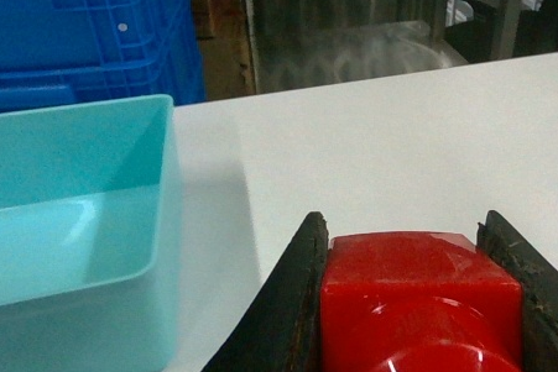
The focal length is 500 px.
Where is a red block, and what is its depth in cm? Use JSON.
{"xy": [417, 312], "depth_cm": 7.3}
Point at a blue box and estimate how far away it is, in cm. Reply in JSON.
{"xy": [63, 202], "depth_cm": 49.1}
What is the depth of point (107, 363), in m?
0.32
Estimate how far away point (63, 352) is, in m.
0.30
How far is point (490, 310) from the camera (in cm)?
7.5
